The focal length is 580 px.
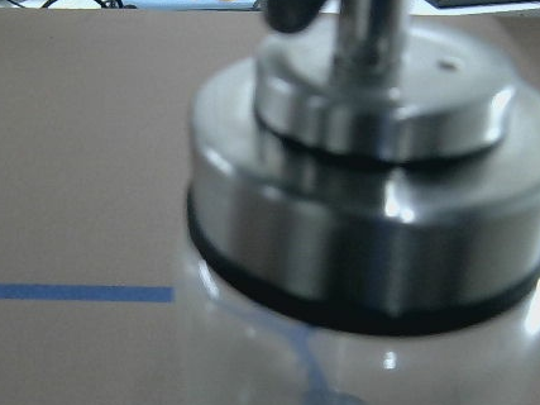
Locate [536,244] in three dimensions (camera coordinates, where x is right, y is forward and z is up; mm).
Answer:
(89, 199, -14)

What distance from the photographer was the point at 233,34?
0.554m

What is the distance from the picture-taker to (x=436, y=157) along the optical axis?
10.6 centimetres

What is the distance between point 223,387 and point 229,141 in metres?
0.147

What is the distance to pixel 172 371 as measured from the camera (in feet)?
0.792

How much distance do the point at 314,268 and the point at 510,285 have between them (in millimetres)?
80

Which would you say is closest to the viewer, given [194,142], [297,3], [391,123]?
[297,3]

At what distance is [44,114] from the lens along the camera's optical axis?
420 millimetres

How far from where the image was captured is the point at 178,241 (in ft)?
1.020

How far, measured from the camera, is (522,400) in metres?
0.237

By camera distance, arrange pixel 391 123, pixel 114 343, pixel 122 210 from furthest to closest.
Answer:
1. pixel 122 210
2. pixel 114 343
3. pixel 391 123

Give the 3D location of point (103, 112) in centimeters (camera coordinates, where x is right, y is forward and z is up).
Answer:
(-12.1, 42.6, 6.6)

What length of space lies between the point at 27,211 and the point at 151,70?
199 mm

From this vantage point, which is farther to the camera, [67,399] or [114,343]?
[114,343]

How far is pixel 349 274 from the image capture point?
0.113 meters

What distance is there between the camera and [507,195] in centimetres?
16.1

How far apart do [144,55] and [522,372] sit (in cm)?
39.4

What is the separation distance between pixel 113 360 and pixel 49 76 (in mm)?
302

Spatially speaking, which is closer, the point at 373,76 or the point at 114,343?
the point at 373,76

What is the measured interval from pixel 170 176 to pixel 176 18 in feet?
0.923

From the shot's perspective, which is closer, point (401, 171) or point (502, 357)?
point (401, 171)

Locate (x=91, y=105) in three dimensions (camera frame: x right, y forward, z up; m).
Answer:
(-0.132, 0.432, 0.071)

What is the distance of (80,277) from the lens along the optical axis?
28.5 cm
